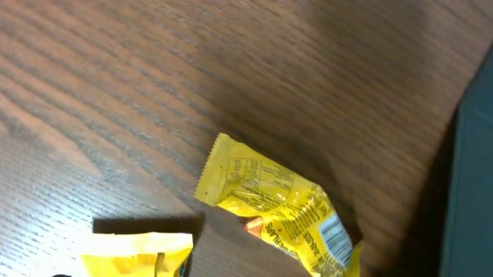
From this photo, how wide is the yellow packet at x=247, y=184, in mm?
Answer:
42 mm
